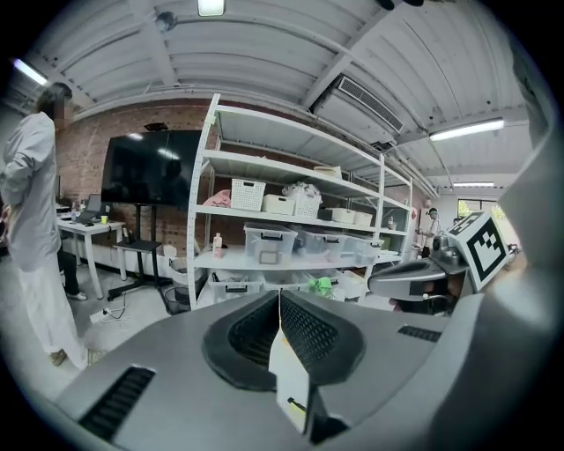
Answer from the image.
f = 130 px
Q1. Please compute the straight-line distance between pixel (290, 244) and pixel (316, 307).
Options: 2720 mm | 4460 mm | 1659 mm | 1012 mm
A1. 1012 mm

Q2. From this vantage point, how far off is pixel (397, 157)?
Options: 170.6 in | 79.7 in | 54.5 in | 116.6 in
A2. 79.7 in

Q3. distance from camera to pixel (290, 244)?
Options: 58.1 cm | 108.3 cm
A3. 108.3 cm

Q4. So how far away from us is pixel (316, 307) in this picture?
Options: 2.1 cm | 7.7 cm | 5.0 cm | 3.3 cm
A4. 7.7 cm

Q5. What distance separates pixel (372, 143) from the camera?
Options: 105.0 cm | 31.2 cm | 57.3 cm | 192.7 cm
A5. 192.7 cm

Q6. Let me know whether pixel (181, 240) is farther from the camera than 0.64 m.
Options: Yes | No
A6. Yes

